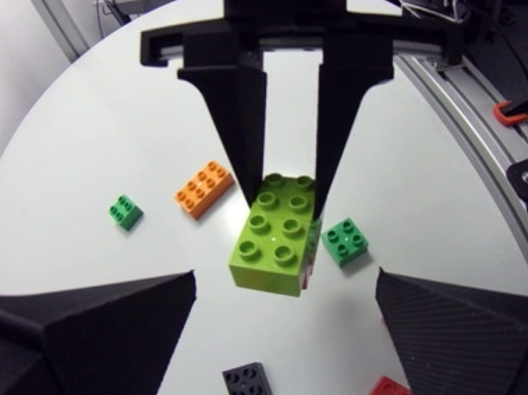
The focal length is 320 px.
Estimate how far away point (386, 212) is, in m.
0.300
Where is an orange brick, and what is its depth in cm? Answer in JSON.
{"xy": [205, 188], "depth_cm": 33.2}
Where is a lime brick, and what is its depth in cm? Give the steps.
Location: (276, 235)
Edges: (243, 227), (310, 238)
Size in pixels = sqrt((310 - 243)^2 + (238 - 227)^2) = 68 px
Real size: about 3.2 cm
Depth = focal length * real size / size in pixels = 320 * 3.2 / 68 = 15.1 cm
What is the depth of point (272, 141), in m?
0.375
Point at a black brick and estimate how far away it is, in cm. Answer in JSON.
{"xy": [245, 380], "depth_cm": 22.7}
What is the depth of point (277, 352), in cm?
25.2
